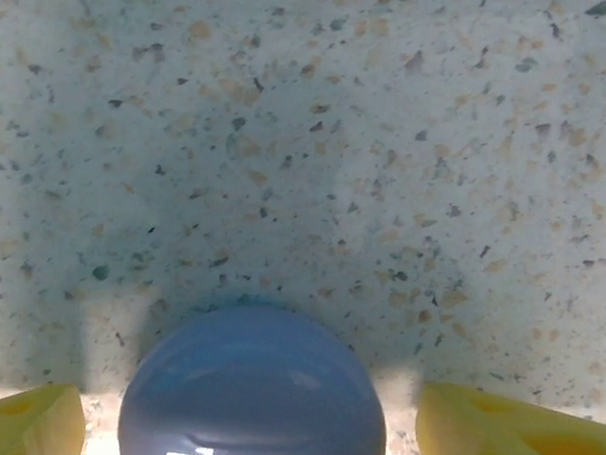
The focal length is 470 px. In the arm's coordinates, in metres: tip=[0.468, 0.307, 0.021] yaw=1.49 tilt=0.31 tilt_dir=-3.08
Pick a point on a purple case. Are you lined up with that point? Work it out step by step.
Purple case: pixel (253, 437)
Where the gripper would land: (249, 407)
Gap right in the picture ≈ 0.001 m
Gap up in the picture ≈ 0.002 m
Picture right, in the arm's axes = (cos(yaw), sin(yaw)) = (cos(1.49), sin(1.49)) = (0.081, 0.997)
Picture up, in the arm's axes = (-sin(yaw), cos(yaw)) = (-0.997, 0.081)
Move = gap right × picture right + gap up × picture up = 0.001 × (0.081, 0.997) + 0.002 × (-0.997, 0.081) = (-0.002, 0.001) m
New position = tip + move = (0.468, 0.307) + (-0.002, 0.001) = (0.466, 0.308) m
Length of the move = √((-0.002)² + 0.001²) = 0.002 m
Lined up (within 0.02 m)? 0.002 < 0.02, so yes
